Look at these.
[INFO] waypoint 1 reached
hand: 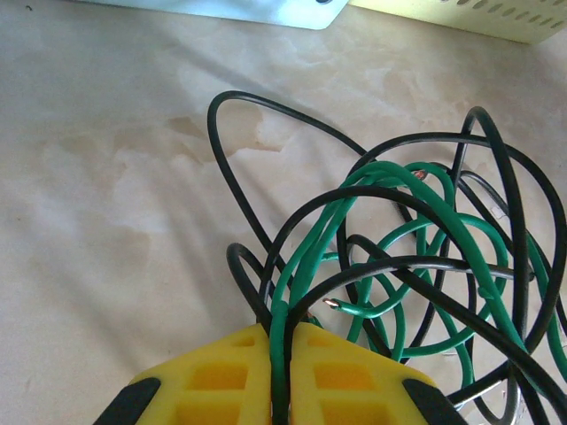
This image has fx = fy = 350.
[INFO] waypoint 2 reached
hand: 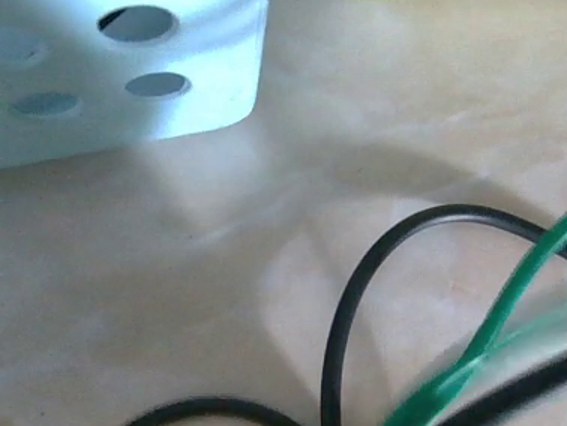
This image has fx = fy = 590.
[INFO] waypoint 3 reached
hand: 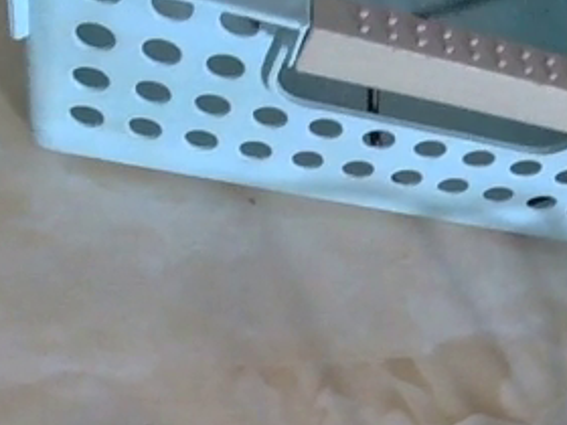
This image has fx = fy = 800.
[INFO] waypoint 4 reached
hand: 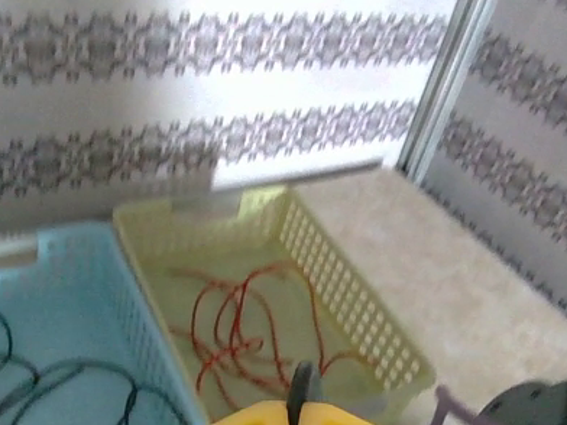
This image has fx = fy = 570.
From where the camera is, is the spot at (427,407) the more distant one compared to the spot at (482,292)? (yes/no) no
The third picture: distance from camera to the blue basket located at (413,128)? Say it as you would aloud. twenty centimetres
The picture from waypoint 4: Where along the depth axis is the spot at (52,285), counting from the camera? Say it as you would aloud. fifty-six centimetres
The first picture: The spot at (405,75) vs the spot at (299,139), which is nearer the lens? the spot at (299,139)
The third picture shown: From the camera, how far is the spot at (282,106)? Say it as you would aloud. twenty centimetres
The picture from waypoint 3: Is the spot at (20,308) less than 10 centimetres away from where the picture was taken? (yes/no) no
